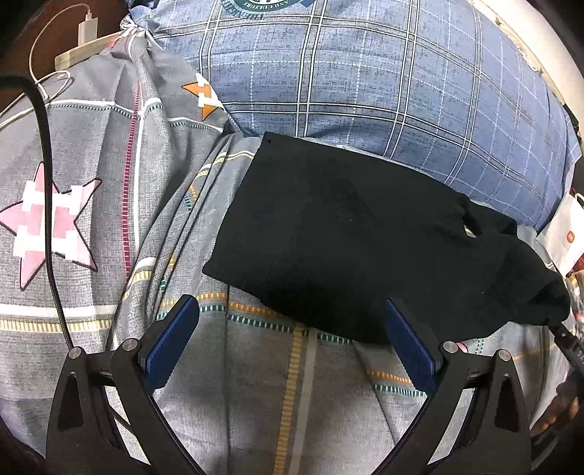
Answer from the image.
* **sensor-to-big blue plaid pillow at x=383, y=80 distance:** 26.2cm
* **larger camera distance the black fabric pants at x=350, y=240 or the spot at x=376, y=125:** The spot at x=376, y=125
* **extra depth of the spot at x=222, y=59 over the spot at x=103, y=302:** 13.5cm
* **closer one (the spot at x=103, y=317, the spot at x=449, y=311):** The spot at x=103, y=317
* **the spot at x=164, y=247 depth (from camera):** 16.2cm
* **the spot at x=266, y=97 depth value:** 29.1cm
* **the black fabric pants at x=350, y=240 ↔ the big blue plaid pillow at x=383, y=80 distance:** 27.3cm
